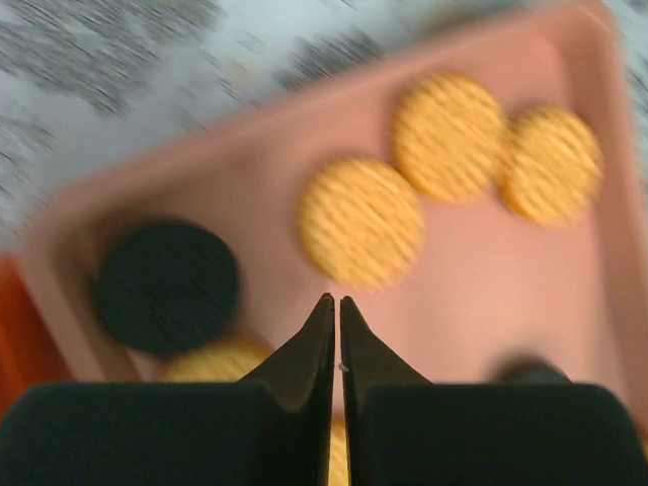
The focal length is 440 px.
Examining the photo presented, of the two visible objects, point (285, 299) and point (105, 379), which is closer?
point (105, 379)

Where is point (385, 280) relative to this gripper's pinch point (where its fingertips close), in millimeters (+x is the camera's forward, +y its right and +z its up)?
(11, 17, 6)

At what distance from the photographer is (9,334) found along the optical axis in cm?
11.4

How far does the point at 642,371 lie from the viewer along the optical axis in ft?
0.69

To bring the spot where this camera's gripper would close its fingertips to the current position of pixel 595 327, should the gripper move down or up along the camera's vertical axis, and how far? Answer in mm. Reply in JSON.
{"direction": "down", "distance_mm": 22}

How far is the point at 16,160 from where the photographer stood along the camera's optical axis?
15.0cm

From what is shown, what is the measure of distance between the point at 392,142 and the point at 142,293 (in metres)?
0.10

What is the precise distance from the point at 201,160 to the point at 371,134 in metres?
0.06

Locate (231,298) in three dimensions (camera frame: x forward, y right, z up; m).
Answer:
(0.144, -0.030, -0.018)

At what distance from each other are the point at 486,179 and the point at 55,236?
0.15 meters

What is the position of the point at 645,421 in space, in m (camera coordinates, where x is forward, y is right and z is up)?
(0.217, 0.169, -0.094)

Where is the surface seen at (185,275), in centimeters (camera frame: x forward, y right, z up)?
(14.0, -4.3, -1.0)

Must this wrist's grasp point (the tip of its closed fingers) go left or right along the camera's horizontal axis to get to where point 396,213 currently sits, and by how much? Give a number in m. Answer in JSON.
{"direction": "right", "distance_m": 0.021}

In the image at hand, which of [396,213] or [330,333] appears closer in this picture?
[330,333]

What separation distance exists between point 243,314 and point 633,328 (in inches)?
7.45

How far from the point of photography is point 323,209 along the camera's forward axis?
150 mm

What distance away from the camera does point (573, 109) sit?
183 mm

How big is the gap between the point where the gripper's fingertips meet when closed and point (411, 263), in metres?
0.04

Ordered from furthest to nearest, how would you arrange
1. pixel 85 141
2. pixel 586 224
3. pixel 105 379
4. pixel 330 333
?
1. pixel 586 224
2. pixel 85 141
3. pixel 105 379
4. pixel 330 333

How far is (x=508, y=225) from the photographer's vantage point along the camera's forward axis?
185mm

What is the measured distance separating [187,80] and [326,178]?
0.203ft

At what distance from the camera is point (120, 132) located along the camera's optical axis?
15.6 centimetres

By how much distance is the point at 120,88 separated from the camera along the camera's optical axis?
15.4 centimetres

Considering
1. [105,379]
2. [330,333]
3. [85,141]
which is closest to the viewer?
[330,333]

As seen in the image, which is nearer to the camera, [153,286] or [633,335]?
[153,286]

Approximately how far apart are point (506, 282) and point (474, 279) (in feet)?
0.06

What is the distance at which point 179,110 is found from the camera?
160 millimetres
